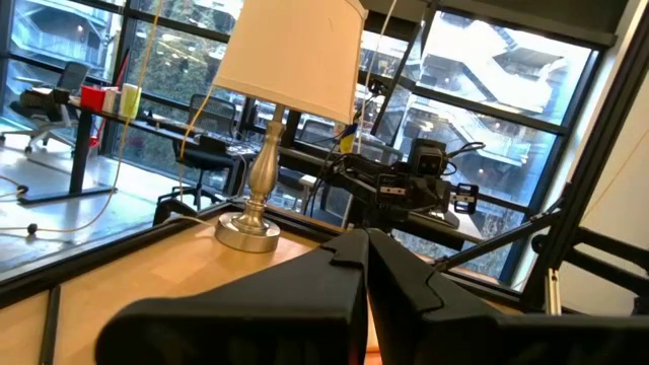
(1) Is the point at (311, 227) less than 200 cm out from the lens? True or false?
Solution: true
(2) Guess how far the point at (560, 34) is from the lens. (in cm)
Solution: 306.2
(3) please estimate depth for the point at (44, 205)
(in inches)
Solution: 92.7
